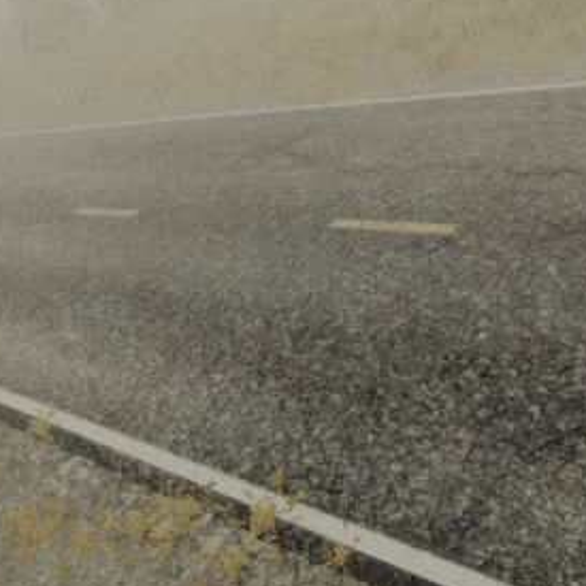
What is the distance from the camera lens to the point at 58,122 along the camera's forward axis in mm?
18976

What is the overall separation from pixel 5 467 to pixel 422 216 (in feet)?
18.1

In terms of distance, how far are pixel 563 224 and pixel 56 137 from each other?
14.2 metres

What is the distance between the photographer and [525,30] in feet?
37.8

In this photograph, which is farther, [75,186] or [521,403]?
[75,186]

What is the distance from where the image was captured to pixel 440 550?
4739mm

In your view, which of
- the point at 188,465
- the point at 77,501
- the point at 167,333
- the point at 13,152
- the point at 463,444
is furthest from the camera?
the point at 13,152

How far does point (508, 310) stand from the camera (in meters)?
6.18

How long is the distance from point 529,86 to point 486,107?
0.79 m

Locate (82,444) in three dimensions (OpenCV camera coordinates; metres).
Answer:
(-2.21, 1.60, 7.43)

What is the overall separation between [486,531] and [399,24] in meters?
11.5

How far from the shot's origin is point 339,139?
10.7 metres

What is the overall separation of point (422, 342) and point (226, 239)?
3.94 meters

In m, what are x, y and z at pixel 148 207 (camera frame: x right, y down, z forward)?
(-2.34, -1.41, 11.40)

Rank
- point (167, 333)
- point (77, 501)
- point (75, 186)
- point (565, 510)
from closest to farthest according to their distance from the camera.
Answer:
point (565, 510) → point (77, 501) → point (167, 333) → point (75, 186)

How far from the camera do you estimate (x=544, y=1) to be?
1213 centimetres

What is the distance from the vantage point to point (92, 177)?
45.0 ft

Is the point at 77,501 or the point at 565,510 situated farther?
the point at 77,501

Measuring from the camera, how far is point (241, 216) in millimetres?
9814

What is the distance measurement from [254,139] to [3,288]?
15.8 ft

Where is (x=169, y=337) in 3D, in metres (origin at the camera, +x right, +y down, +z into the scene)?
(-1.43, 0.52, 8.16)

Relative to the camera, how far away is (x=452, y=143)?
9175 millimetres

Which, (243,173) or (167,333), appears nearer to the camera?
(167,333)
